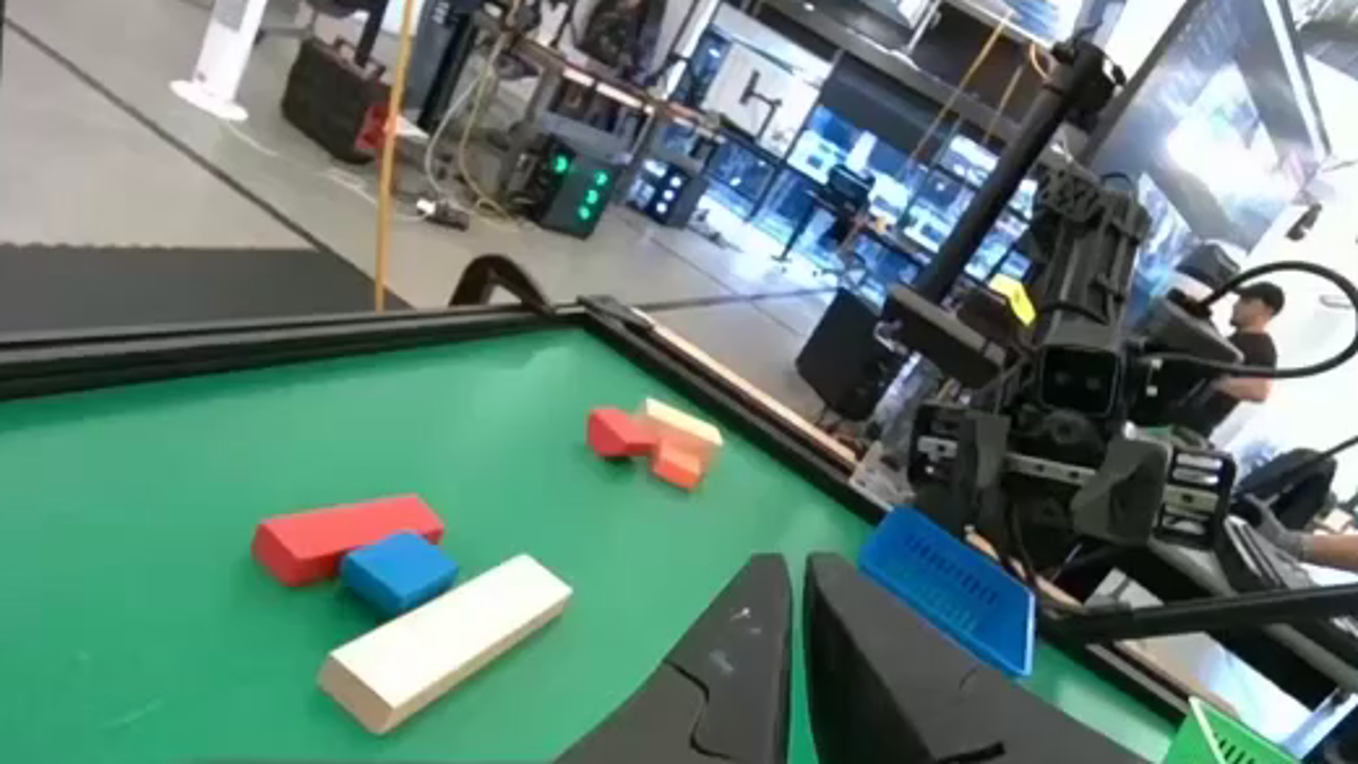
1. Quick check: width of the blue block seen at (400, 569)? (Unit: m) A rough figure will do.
Close to 0.04 m.
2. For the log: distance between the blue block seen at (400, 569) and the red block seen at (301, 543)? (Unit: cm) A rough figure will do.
Around 4 cm, point to point.
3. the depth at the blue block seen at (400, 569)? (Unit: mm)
318 mm.
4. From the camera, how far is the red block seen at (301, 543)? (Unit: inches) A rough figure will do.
It's about 12 in away.
